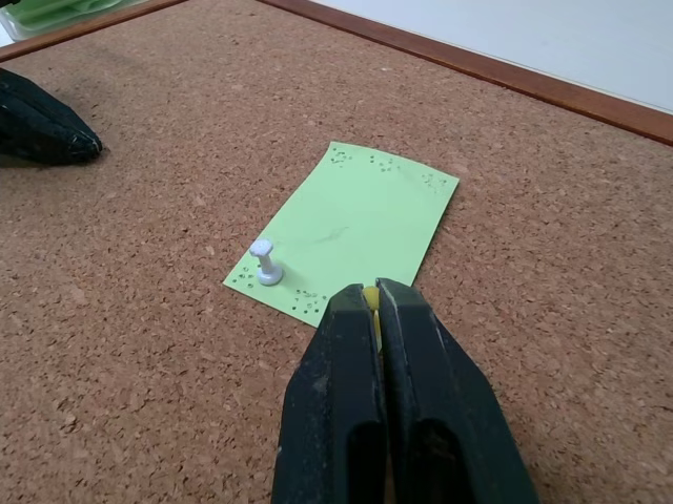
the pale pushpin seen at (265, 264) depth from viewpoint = 119 millimeters
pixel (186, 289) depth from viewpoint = 125 millimeters
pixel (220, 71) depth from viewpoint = 219 millimeters
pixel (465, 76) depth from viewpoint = 200 millimeters
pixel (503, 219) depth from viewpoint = 135 millimeters
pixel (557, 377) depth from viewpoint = 100 millimeters
